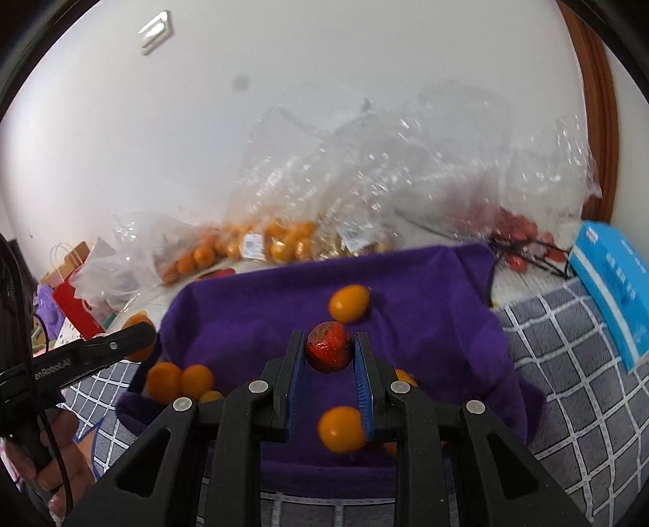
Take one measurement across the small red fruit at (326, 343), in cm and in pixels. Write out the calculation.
Actual span ~ 2.3 cm
Edge pixels: (323, 322), (331, 372)
Apparent span = sqrt((331 - 323)**2 + (372 - 322)**2) = 51 px
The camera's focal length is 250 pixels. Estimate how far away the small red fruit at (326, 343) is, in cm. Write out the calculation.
Distance from the camera = focal length * actual span / apparent span = 250 * 2.3 / 51 = 11.3 cm
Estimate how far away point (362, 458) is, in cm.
13.1
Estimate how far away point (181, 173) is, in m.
0.402
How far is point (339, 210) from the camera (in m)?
0.304
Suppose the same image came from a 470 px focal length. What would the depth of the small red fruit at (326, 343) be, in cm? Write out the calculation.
Distance from the camera = focal length * actual span / apparent span = 470 * 2.3 / 51 = 21.2 cm
